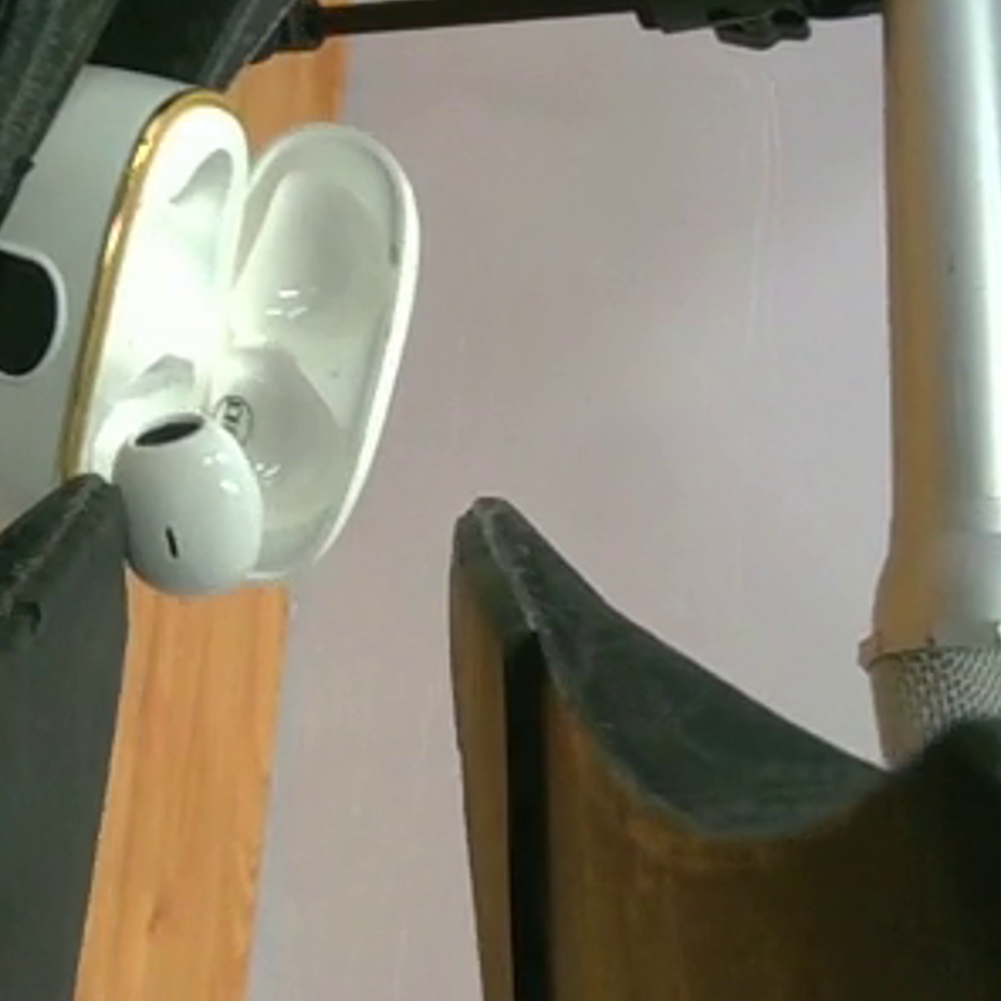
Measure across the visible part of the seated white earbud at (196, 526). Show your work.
Physical span ~ 1.9 cm
Endpoints: (173, 418), (211, 593)
Span in the image = sqrt((211 - 173)**2 + (593 - 418)**2) = 179 px
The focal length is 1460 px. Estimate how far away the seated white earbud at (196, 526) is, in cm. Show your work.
Depth = focal length * physical span / span in the image = 1460 * 1.9 / 179 = 15.5 cm
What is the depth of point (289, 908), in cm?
75.1
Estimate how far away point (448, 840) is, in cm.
71.8
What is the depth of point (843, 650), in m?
0.645
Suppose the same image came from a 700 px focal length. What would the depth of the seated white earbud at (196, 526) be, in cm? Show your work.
Depth = focal length * physical span / span in the image = 700 * 1.9 / 179 = 7.4 cm
